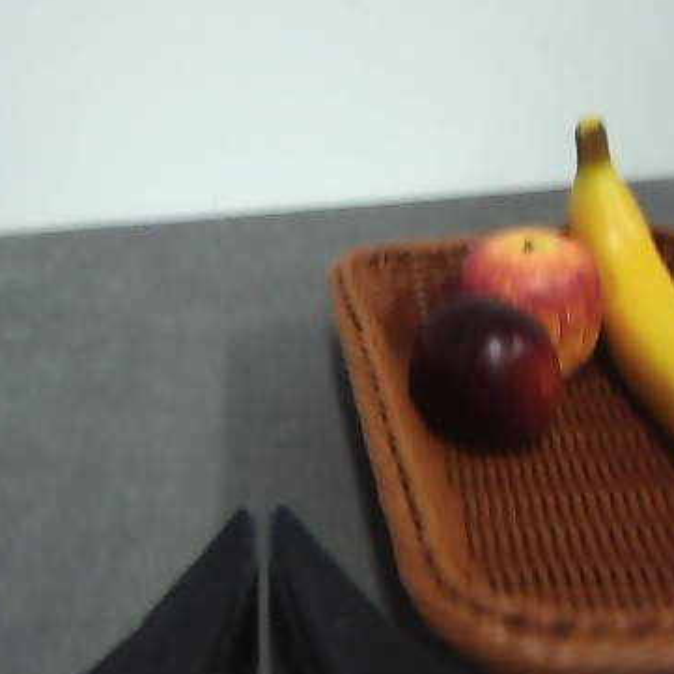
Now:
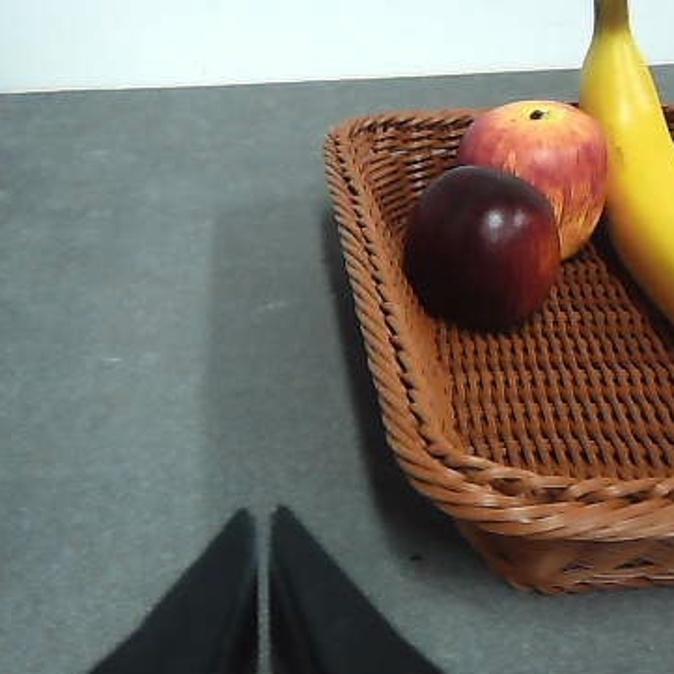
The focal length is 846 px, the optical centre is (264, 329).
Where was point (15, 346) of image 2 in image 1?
[37, 482]
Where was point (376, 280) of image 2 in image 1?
[383, 411]
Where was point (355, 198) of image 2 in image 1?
[360, 330]
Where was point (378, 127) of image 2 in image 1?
[379, 260]
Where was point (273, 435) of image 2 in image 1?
hidden
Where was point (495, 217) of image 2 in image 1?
[495, 347]
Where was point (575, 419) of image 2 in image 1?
[588, 540]
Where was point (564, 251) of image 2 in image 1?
[565, 373]
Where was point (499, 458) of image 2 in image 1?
[514, 584]
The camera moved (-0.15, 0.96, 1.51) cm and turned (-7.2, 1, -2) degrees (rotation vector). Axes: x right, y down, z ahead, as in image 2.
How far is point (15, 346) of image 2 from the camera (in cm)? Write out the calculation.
Match in image 1: (37, 482)
Lens distortion: small
With the camera's turn undone = (37, 482) rotated by (7.2, -1, 2) degrees = (21, 366)
Shift in y = 366 - 346 = 20 px
Pixels from centre = 366 - 329 = 37 px
Depth = (focal length · move down - pixels from centre · move ahead) / shift = (846 · 0.96 - 37 · 1.51) / 20 = (812.16 - 55.87) / 20 = 756.29 / 20 = 37.8 cm
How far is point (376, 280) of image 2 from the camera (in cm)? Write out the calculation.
Match in image 1: (383, 411)
Lens distortion: small
With the camera's turn undone = (383, 411) rotated by (7.2, -1, 2) degrees = (366, 308)
Shift in y = 308 - 280 = 28 px
Pixels from centre = 308 - 329 = -21 px
Depth = (focal length · move down - pixels from centre · move ahead) / shift = (846 · 0.96 - (-21) · 1.51) / 28 = (812.16 - (-31.71)) / 28 = 843.87 / 28 = 30.1 cm
